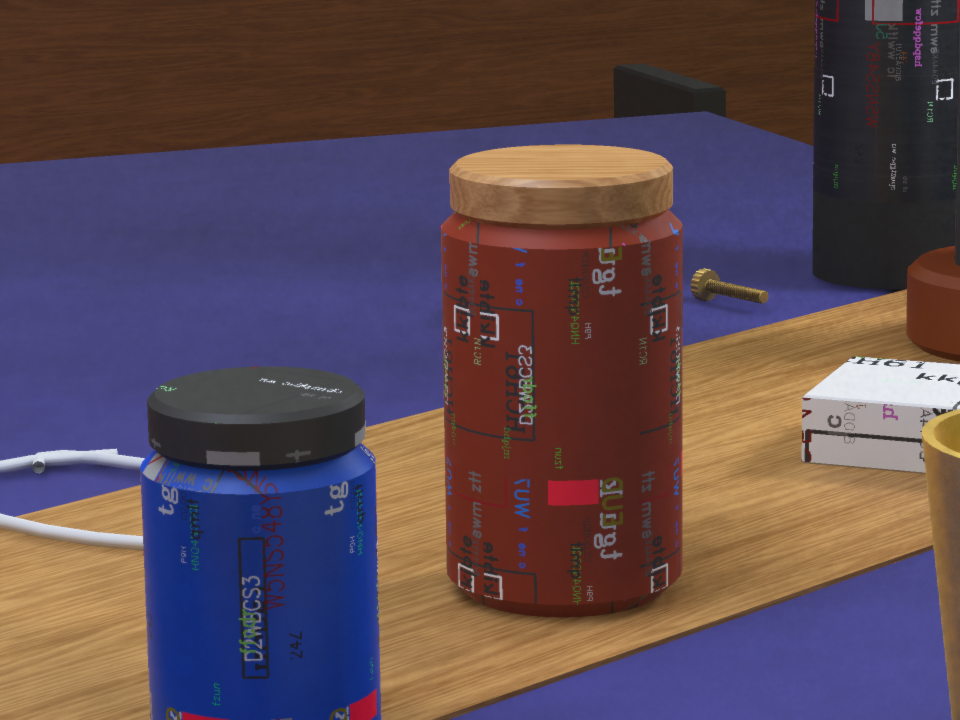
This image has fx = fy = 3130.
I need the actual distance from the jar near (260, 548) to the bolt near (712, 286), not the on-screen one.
About 0.62 metres

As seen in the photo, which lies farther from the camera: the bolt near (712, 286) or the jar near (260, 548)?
The bolt

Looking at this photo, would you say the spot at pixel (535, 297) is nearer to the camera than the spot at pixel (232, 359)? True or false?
True

